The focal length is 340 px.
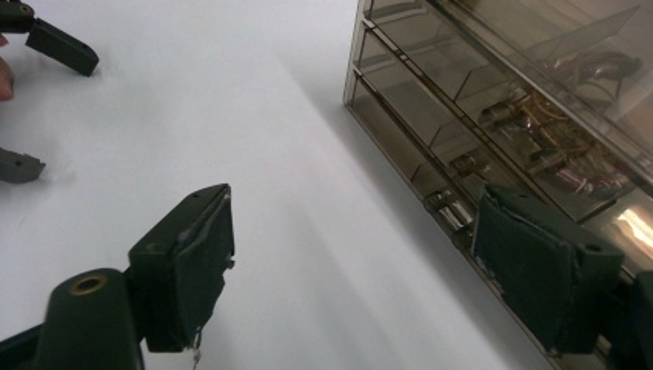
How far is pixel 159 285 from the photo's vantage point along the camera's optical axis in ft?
0.216

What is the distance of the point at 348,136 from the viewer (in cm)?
23.6

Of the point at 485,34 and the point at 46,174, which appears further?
the point at 46,174

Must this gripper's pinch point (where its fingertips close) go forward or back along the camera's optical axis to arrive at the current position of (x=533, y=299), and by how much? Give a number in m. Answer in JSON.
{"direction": "back", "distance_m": 0.036}

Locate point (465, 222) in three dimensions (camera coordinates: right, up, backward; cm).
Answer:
(7.6, -2.1, -18.1)

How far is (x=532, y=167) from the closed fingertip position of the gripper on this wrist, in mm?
79

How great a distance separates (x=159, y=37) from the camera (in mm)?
284

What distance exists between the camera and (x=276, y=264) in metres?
0.186

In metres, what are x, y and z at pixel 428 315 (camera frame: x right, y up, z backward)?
(0.054, -0.069, -0.177)

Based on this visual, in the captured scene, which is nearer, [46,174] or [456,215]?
[456,215]

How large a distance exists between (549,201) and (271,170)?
15.2 centimetres

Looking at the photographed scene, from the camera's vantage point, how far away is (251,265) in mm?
185

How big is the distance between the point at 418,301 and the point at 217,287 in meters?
0.128

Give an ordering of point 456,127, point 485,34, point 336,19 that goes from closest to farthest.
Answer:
1. point 485,34
2. point 456,127
3. point 336,19

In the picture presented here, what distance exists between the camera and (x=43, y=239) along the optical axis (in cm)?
18.6

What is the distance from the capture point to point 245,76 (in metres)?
0.263

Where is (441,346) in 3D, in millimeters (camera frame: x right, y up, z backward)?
(58, -82, -169)

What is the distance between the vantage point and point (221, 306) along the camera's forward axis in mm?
173

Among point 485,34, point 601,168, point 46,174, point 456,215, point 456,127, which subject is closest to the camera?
point 601,168

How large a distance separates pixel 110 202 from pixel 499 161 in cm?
21.5

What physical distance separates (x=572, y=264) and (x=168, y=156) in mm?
220

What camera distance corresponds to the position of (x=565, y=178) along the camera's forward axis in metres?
0.124

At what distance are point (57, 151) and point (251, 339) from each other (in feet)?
0.585

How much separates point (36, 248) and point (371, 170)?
200 millimetres

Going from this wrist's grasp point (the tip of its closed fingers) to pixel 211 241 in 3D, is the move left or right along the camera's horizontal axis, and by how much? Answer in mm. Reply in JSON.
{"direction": "left", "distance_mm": 37}

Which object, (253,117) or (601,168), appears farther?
(253,117)

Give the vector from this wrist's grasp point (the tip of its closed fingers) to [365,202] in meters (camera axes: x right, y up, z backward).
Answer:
(0.016, -0.005, -0.097)
